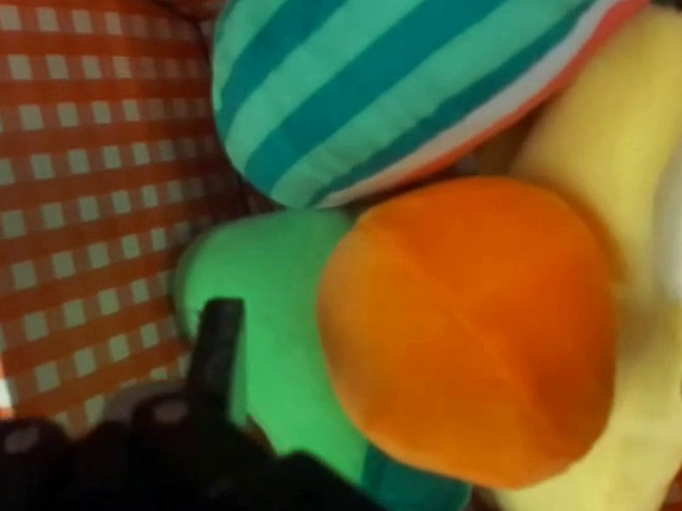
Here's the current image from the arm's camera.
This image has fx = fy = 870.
Q1. I want to know how far the round orange plush seen at (470, 312) is from the camera.
A1. 14.2 centimetres

Q2. Camera-to-surface at (98, 181) range?
A2. 19.3 centimetres

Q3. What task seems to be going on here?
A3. A gripper seems to be reaching in to pick up or place a soft toy among the others.

Q4. Depth to the watermelon-slice plush seen at (483, 18), please.
A4. 12.2 centimetres

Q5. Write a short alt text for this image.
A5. A dark gripper near colourful plush toys beside checked fabric.

Q6. Which would the camera see as farther away: the surface at (433, 109) or the surface at (591, 153)?
A6. the surface at (591, 153)

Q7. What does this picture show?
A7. Several colourful soft plush toys, including a round orange one, a striped green one, a plain green one and a yellow one, lie together beside red-and-white checked fabric, with a dark gripper at the lower left.

